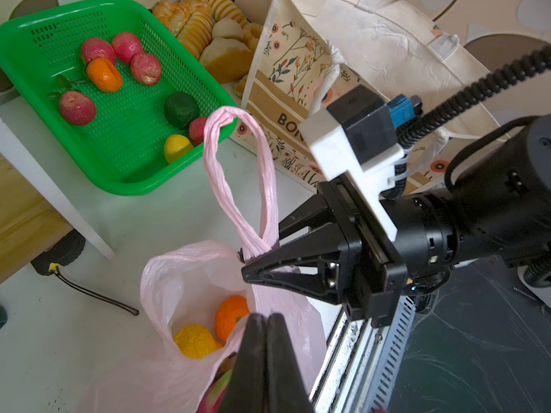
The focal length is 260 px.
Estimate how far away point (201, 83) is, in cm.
50.4
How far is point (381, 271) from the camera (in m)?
0.16
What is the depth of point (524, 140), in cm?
13.5
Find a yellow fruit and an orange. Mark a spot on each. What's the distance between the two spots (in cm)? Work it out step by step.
Yellow fruit: at (178, 145), depth ≈ 46.3 cm
Orange: at (104, 74), depth ≈ 48.7 cm
Difference in the image plane ≈ 19.8 cm
Depth difference = 48.7 - 46.3 = 2.4 cm
Distance = sqrt(difference in the image plane^2 + depth difference^2) = sqrt(19.8^2 + 2.4^2) = 19.9 cm
